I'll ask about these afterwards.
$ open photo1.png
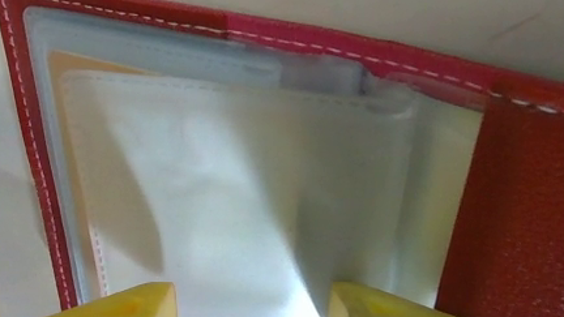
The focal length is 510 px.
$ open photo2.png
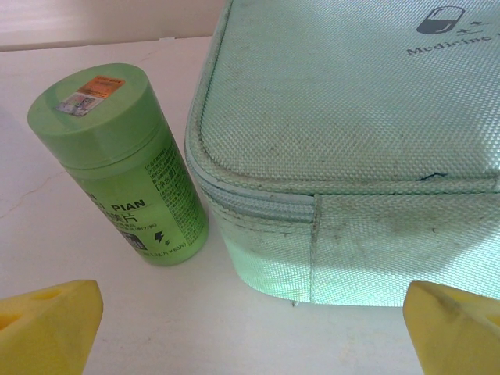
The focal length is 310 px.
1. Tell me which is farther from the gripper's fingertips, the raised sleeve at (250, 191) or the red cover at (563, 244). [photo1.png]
the red cover
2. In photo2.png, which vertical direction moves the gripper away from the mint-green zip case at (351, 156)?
down
